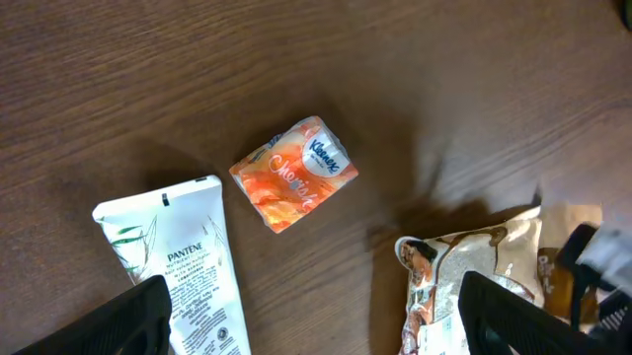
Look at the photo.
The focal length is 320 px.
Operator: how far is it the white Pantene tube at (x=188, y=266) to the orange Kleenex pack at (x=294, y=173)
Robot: 8.8 centimeters
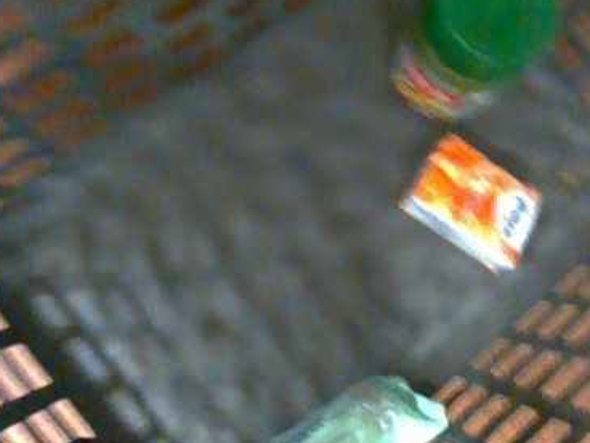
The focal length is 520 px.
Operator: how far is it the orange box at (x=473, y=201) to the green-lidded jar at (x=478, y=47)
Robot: 8.7 centimeters
